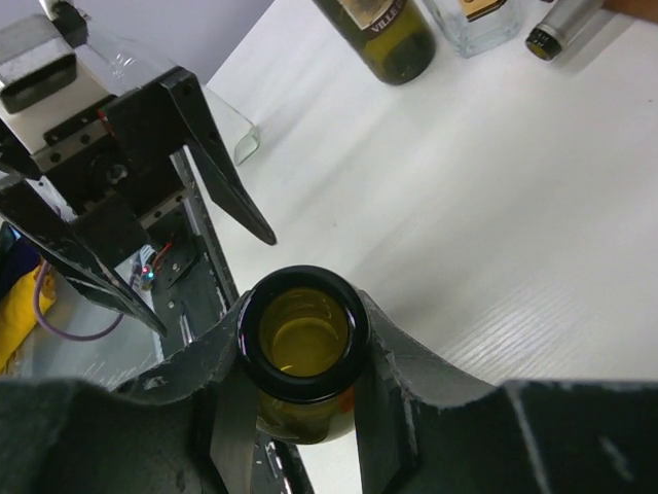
- Determine whether point column 166, row 220 or point column 479, row 289 is closer to the camera.
- Point column 479, row 289
- What's the camera's distance to point column 395, row 55? A rough figure will do.
- About 45 centimeters
- Point column 376, row 91: less than 20 centimeters from camera?
- No
- For this image, is the camera closer to point column 365, row 287 or not, when compared with point column 533, row 169?
- No
- How far away from the viewer does point column 1, row 152 sit? A rough figure will do.
- About 33 centimeters
- So how far is point column 1, row 152 from point column 479, row 289? A rough figure will do.
- About 38 centimeters
- Judging from the image, how far is point column 365, row 287 from point column 166, row 220? A rough figure will do.
- About 37 centimeters
